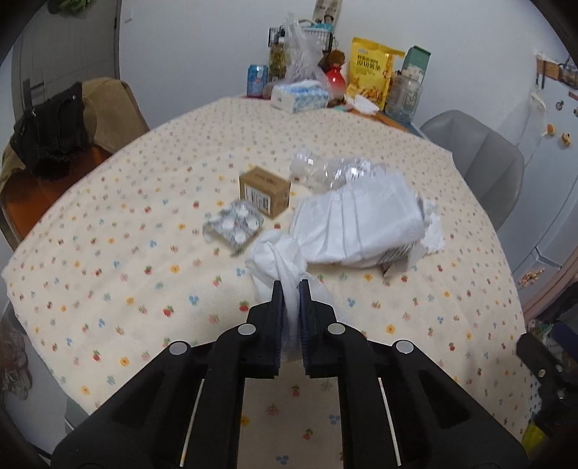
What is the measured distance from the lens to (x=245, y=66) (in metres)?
0.885

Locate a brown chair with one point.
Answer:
[105,108]

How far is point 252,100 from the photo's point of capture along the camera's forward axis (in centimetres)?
58.4

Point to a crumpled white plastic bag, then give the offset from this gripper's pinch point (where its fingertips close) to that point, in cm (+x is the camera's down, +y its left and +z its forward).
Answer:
[278,260], offset (-1.8, 0.6, -0.4)

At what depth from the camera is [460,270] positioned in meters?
0.195

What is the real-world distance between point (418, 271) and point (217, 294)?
0.184m

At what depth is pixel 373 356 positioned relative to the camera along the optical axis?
6.1 centimetres

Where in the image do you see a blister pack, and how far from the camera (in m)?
(235, 226), 0.176 m

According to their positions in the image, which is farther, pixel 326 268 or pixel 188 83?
pixel 188 83

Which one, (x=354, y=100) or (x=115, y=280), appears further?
(x=354, y=100)

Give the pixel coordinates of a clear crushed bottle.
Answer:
[325, 168]

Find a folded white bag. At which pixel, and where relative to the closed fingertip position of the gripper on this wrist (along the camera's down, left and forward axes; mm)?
(358,224), offset (-40, -49, 20)

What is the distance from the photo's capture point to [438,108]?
77.3 centimetres

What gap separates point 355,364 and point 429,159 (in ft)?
1.736

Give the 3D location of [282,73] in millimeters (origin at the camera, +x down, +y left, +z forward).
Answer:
(-568, 22, 655)

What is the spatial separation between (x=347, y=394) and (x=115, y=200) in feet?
0.961

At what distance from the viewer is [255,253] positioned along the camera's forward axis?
131 mm

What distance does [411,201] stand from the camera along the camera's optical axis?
136mm

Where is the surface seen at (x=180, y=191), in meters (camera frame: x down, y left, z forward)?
(-0.045, 0.124, 0.233)

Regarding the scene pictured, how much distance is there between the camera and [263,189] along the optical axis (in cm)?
20.1

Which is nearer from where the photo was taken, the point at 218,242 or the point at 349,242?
the point at 349,242

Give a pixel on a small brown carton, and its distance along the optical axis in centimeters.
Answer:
[264,188], 20.2 centimeters
